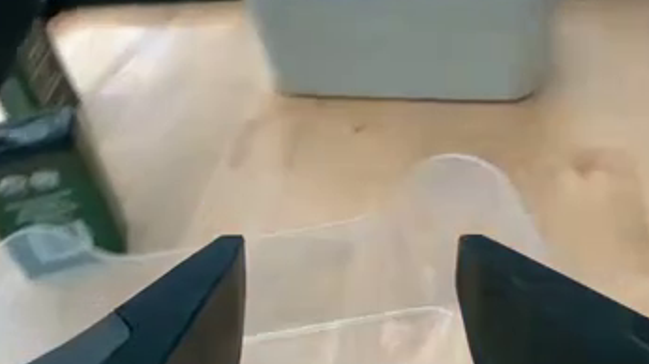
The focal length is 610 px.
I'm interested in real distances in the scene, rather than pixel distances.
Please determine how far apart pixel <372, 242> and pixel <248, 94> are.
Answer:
Roughly 17.1 cm.
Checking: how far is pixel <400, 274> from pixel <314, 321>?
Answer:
Roughly 4.7 cm.
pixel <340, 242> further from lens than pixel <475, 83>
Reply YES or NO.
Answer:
NO.
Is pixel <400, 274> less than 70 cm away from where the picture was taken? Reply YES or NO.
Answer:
YES.
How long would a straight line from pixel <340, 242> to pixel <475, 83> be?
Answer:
14.0 cm
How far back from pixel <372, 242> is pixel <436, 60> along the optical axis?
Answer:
Looks like 5.9 cm.
